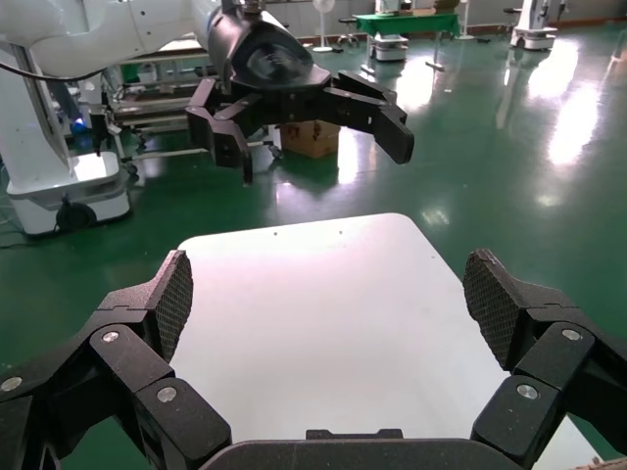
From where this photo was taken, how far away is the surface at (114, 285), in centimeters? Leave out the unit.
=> 205.0
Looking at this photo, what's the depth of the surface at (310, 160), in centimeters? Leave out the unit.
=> 332.4
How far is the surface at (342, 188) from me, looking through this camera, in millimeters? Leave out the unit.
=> 2897
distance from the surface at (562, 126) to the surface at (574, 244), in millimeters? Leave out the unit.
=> 2022
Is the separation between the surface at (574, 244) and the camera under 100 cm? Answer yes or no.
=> No.
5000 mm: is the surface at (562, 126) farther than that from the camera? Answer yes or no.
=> No.
